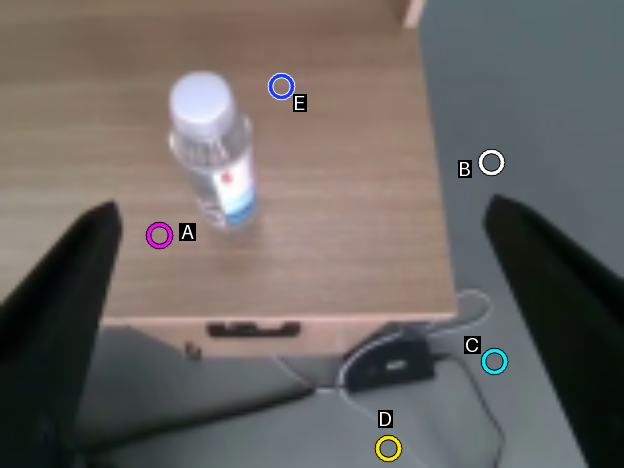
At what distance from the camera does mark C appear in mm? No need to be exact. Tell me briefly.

Close to 1175 millimeters.

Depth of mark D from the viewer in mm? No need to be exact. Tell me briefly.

Mark D sits about 1097 millimeters away.

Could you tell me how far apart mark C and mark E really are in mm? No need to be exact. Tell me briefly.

About 933 millimeters apart.

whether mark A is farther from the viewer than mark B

nope

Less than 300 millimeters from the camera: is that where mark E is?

nope

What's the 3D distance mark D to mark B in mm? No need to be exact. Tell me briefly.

That's roughly 790 millimeters.

